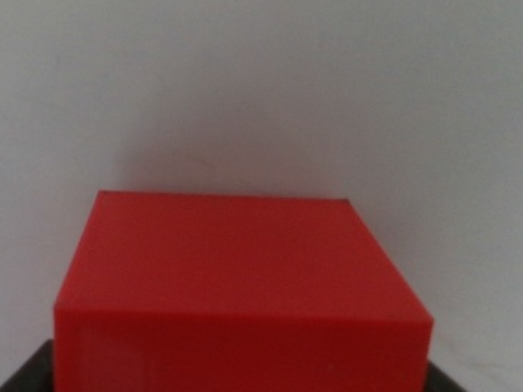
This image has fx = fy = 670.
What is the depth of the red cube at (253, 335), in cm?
9.3
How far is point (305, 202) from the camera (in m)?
0.14
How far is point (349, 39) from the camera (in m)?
0.13
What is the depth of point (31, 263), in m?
0.15
